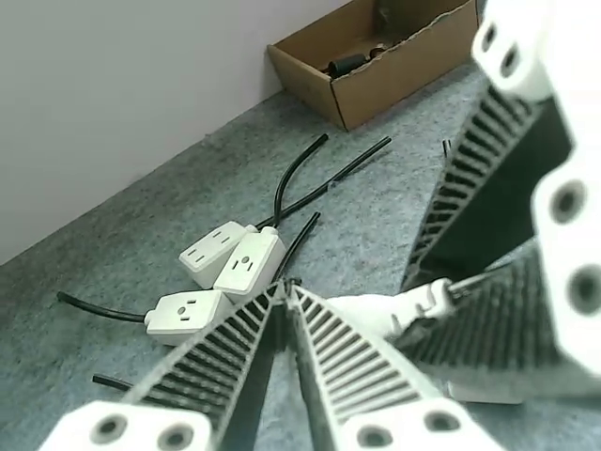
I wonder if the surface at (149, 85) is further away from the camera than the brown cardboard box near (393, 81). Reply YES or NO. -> YES
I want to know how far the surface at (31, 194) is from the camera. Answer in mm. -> The surface at (31, 194) sits about 413 millimeters away.
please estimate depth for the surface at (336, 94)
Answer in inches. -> That's 13.7 inches.
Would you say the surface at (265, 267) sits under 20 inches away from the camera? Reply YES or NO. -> YES
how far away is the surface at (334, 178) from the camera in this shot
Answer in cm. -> Roughly 32.5 centimeters.
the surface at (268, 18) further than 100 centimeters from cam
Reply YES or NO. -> NO
